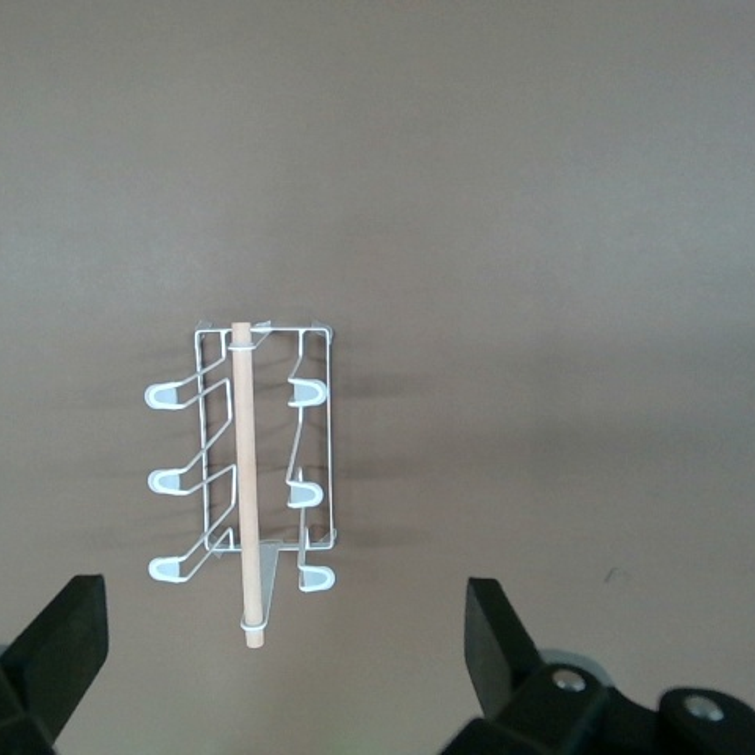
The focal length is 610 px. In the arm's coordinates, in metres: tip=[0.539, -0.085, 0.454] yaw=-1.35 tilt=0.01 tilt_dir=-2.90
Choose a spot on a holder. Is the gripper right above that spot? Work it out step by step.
Holder: pixel (244, 478)
Where the gripper would land: (314, 399)
Offset right in the picture: about -0.049 m
Offset up in the picture: about -0.035 m
Picture right, in the arm's axes = (cos(yaw), sin(yaw)) = (cos(-1.35), sin(-1.35)) = (0.219, -0.976)
Picture up, in the arm's axes = (-sin(yaw), cos(yaw)) = (0.976, 0.219)
Move = offset right * picture right + offset up * picture up = -0.049 * (0.219, -0.976) + (-0.035) * (0.976, 0.219) = (-0.045, 0.040) m
Target = tip + move = (0.539, -0.085) + (-0.045, 0.040) = (0.494, -0.045) m
Length of the move = sqrt((-0.045)^2 + 0.040^2) = 0.060 m
Lined up (within 0.02 m)? 0.060 >= 0.02, so no
